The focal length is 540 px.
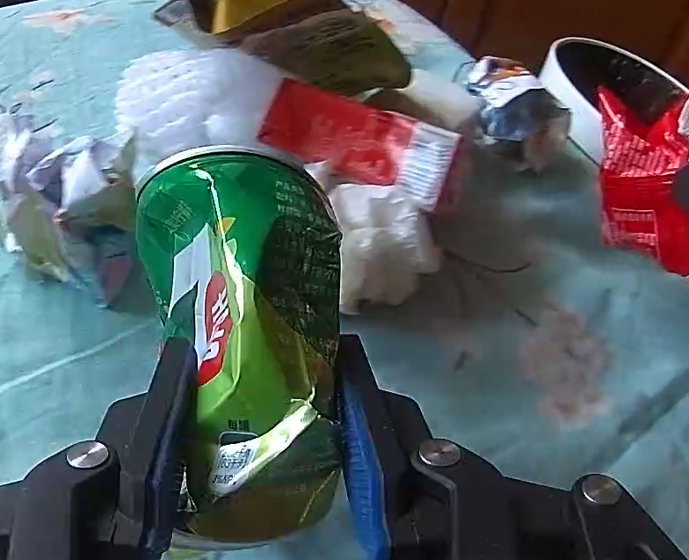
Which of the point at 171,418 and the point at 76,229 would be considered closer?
the point at 171,418

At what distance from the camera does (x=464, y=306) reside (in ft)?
0.84

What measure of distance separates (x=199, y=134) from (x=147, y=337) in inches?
3.42

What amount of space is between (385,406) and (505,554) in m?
0.04

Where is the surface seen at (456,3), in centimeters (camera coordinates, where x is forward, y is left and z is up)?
(82.4, -19.8, 44.5)

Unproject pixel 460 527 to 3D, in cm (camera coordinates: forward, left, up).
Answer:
(6.9, -1.6, -3.4)

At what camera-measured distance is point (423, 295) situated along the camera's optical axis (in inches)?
10.05

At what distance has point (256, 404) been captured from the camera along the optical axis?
9.7 centimetres

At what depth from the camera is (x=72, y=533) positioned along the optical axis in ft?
0.20

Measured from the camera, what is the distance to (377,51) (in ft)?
0.85

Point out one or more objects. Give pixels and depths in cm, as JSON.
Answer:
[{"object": "crushed green can", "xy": [242, 307], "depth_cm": 10.3}]

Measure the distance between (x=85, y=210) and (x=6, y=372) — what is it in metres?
0.07

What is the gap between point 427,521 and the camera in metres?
0.07

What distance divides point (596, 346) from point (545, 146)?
0.420 ft

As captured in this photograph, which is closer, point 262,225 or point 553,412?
point 262,225

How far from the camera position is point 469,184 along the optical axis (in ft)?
1.02

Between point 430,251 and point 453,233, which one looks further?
point 453,233

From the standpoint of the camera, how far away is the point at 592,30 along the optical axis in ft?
2.55
